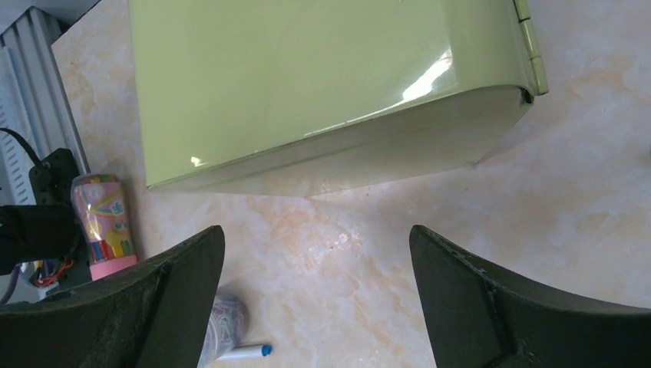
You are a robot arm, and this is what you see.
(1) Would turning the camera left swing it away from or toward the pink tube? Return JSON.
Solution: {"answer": "toward"}
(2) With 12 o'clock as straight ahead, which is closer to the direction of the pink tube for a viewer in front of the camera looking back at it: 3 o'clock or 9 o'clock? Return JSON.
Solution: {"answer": "3 o'clock"}
